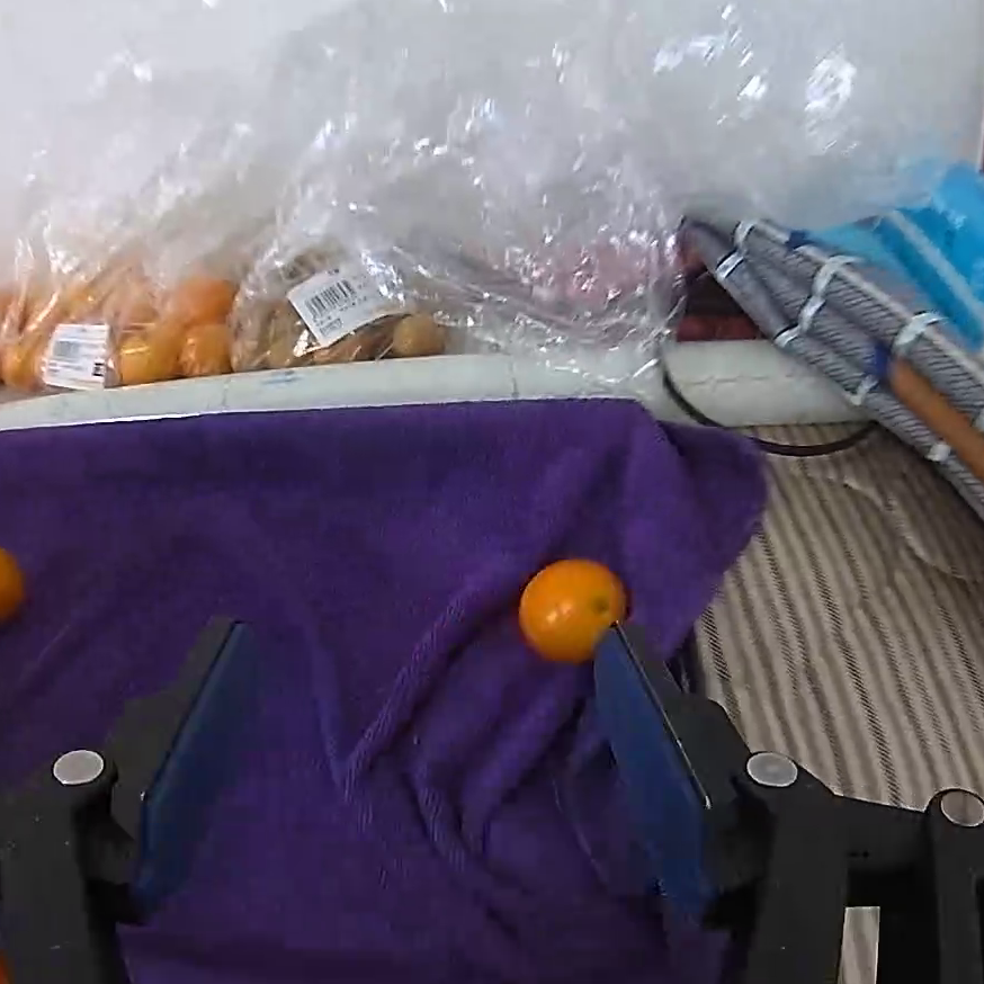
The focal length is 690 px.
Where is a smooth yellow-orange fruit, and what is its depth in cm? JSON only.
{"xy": [570, 600], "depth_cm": 19.6}
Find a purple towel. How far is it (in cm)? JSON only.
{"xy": [420, 869], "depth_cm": 16.3}
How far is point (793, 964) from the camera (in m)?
0.043
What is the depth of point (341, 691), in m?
0.207
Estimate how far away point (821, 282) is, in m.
0.233
